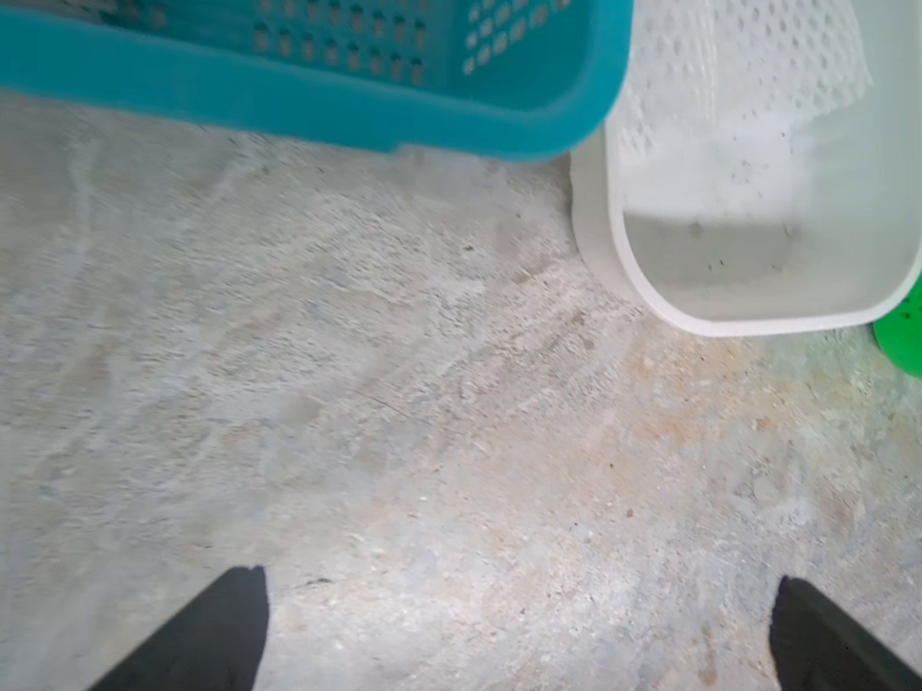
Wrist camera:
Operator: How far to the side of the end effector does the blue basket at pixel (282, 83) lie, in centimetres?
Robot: Should be 5.6 cm to the left.
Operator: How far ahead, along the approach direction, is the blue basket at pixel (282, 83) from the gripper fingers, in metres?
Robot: Close to 0.071 m.
